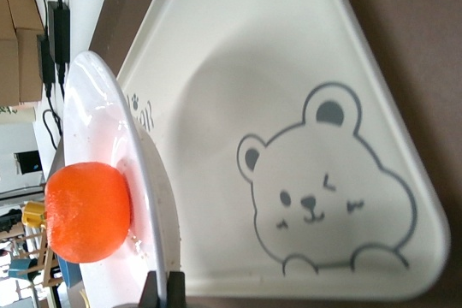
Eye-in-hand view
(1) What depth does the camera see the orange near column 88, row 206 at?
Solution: Roughly 22.4cm.
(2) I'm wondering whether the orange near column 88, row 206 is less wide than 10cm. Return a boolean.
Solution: True
